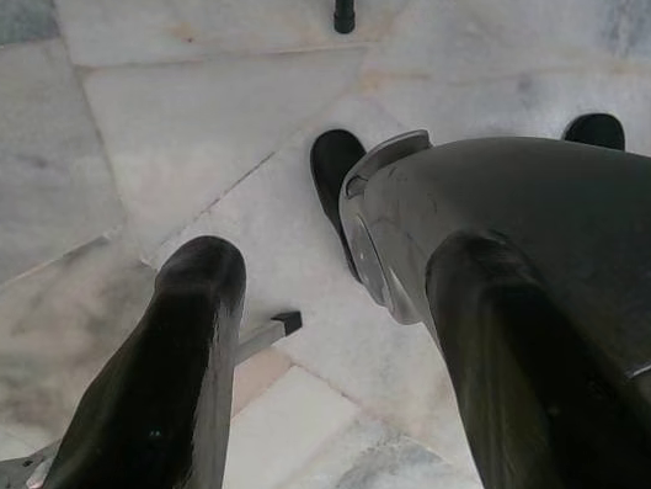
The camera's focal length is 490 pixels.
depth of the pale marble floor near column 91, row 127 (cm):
55.1
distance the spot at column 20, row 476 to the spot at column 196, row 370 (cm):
35.7
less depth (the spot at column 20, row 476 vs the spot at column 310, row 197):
spot at column 20, row 476
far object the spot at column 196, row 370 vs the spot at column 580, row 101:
spot at column 580, row 101
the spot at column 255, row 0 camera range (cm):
53.8
